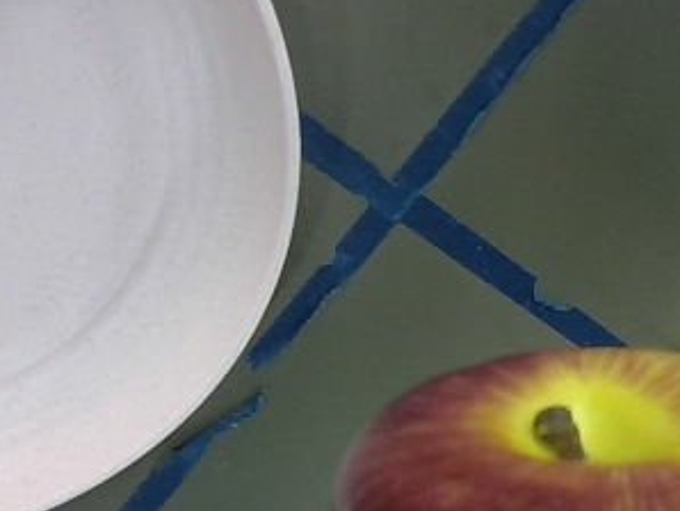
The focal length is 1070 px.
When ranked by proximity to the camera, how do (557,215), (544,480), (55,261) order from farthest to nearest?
(557,215) > (55,261) > (544,480)

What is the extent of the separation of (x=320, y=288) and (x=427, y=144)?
1.94 inches

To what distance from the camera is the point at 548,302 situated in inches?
12.53

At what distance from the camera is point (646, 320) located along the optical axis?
0.331 meters

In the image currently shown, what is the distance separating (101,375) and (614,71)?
157 mm

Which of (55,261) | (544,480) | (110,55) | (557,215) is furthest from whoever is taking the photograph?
(557,215)

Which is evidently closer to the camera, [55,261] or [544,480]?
[544,480]

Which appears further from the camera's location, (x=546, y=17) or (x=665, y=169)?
(x=665, y=169)

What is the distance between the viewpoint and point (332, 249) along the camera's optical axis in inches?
11.62

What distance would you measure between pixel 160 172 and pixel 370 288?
6.8 cm

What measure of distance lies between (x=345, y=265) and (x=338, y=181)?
0.025 metres

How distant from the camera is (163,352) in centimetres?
27.6

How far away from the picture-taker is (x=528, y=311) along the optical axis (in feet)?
1.044

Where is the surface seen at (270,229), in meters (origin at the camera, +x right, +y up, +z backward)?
(-0.016, 0.006, -0.259)

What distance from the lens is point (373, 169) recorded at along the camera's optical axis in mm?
287

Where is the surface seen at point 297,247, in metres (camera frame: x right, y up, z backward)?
(-0.011, 0.002, -0.292)

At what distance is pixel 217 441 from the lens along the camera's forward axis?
0.313m

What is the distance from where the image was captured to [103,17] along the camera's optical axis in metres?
0.251

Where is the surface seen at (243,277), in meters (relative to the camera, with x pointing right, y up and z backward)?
(-0.023, -0.005, -0.266)

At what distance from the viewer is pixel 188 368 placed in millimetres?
274

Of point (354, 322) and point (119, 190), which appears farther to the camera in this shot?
point (354, 322)

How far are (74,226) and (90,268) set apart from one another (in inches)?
0.45

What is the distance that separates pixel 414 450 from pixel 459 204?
16.9 centimetres
